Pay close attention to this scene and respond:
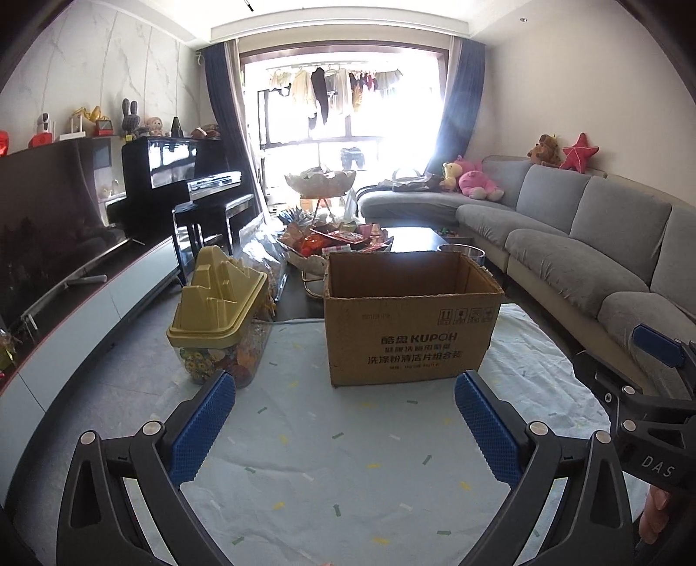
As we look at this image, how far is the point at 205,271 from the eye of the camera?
353 mm

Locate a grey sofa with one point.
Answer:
[587,261]

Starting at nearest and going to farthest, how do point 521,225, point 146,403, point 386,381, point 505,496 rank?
1. point 505,496
2. point 386,381
3. point 146,403
4. point 521,225

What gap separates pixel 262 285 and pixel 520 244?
1.23 meters

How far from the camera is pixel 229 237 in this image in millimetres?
1937

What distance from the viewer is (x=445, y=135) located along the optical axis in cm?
231.8

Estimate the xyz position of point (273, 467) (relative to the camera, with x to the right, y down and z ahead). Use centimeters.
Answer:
(-8.3, 19.9, 25.9)

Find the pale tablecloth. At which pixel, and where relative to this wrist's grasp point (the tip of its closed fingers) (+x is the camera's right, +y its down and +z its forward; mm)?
[331,444], offset (-16, 145, 160)

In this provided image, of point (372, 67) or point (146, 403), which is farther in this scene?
point (372, 67)

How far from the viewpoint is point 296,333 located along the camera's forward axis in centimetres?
49.7

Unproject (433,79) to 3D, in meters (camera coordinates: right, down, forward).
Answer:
(1.129, -2.771, 2.438)

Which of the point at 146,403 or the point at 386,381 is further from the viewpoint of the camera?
the point at 146,403

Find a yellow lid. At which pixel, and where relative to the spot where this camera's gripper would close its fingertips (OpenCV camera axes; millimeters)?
(219,318), offset (-170, -5, 206)

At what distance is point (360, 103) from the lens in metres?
2.78

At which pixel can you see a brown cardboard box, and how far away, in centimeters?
(411, 335), 32.8 centimeters

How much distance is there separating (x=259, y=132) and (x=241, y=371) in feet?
14.37

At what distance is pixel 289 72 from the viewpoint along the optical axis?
2473mm

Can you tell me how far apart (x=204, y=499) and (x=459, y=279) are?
1.642 feet

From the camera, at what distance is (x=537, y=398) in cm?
31.2

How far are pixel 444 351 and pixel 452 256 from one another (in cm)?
17.3

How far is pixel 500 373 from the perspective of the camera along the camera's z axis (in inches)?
14.56
